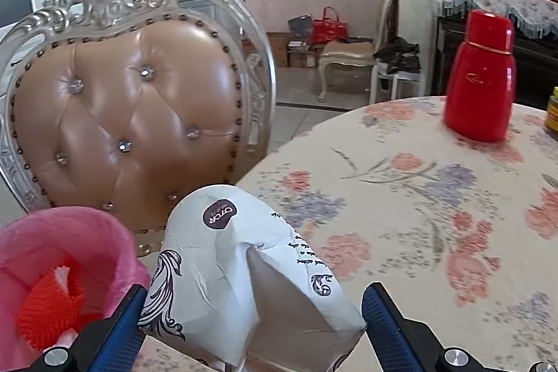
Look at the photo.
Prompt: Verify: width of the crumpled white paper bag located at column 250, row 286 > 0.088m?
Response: no

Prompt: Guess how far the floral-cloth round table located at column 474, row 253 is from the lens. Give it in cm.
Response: It's about 31.0cm away.

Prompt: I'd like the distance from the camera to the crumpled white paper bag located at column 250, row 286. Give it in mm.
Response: The crumpled white paper bag located at column 250, row 286 sits about 96mm away.

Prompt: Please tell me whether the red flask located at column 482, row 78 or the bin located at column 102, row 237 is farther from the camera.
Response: The red flask is deeper.

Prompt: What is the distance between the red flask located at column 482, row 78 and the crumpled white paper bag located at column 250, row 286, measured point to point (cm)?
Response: About 58.6cm apart.

